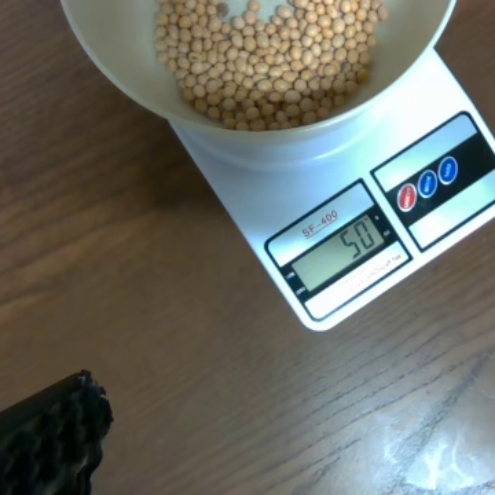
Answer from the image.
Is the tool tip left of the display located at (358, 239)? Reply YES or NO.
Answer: YES
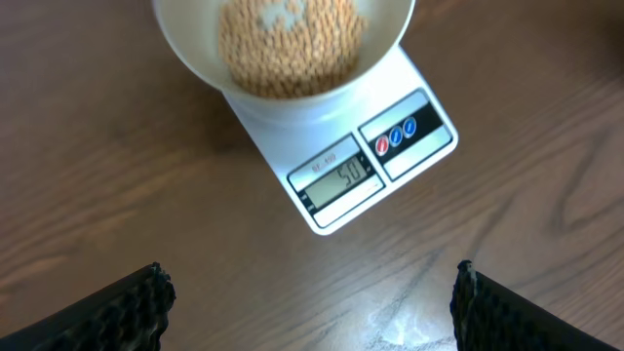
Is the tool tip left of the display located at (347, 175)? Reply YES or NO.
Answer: YES
